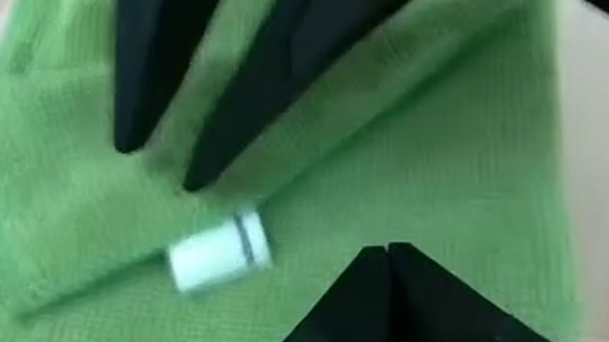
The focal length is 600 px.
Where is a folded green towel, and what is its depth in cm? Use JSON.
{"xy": [415, 180], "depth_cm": 15.1}
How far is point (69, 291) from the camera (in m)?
0.14
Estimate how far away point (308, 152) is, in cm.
15.1
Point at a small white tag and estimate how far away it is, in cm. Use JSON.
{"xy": [219, 254], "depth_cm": 14.0}
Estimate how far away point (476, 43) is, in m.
0.17
